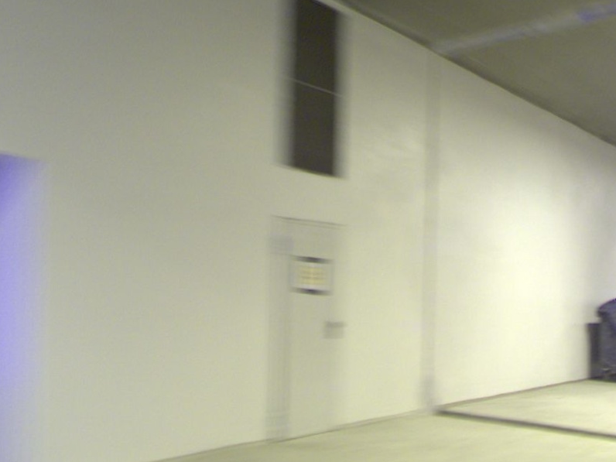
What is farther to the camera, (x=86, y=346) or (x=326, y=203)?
(x=326, y=203)

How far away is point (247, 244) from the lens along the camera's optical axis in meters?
6.99

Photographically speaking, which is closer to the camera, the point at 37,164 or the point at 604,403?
the point at 37,164

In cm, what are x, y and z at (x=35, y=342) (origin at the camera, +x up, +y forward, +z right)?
(-73, 503, -186)

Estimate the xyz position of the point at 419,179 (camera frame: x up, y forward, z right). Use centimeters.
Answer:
(56, 960, 124)

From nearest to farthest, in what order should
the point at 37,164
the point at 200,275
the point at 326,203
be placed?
the point at 37,164 < the point at 200,275 < the point at 326,203

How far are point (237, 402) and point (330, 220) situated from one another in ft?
7.04

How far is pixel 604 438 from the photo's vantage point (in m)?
8.18

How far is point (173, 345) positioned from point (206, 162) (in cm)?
152

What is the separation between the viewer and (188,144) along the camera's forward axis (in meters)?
6.35

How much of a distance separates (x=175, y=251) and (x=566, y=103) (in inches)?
349

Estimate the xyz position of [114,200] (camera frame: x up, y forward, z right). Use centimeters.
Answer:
(24, 569, -144)

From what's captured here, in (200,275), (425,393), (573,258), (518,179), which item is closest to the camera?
(200,275)

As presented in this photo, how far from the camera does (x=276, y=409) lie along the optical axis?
7.23 m

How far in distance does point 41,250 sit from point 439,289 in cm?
602

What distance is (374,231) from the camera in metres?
8.78

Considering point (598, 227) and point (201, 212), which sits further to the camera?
point (598, 227)

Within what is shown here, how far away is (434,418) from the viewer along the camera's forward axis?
893 cm

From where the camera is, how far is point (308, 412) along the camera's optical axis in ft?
24.9

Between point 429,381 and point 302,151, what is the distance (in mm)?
3518

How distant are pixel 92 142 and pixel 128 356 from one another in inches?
62.6

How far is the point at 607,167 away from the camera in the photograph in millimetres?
15787

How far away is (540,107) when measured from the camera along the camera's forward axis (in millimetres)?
12945
